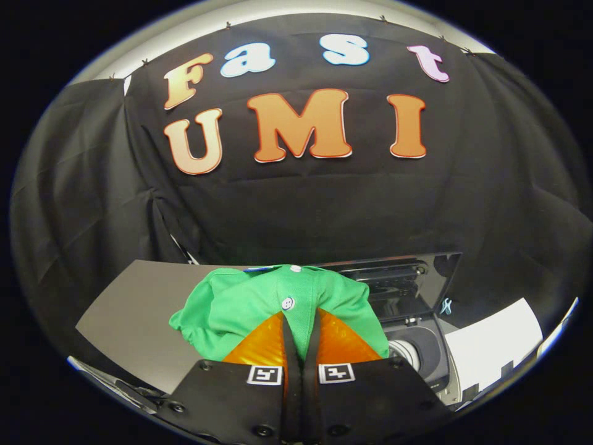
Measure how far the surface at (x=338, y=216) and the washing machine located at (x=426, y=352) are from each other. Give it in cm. 70.6 cm
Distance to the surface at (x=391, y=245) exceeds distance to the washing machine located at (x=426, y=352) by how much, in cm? 54.6 cm
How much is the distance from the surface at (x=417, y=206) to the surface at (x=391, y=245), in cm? 25.1 cm
